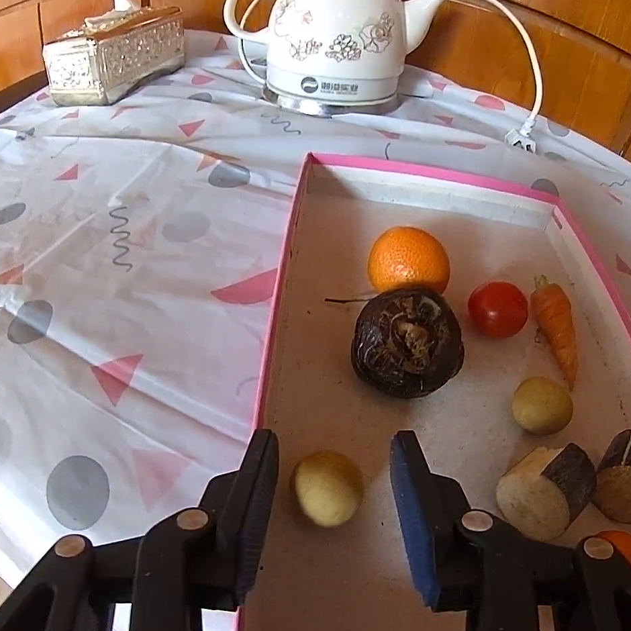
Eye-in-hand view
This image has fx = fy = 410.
### Is it the carrot or the small yellow potato that's farther from the camera?
carrot

### Is it the white kettle or the tomato that's farther from the camera?
white kettle

### Is it the large dark taro or the tissue box that's farther from the camera?
tissue box

### width of the small yellow potato? (in cm) Digits only.
2.2

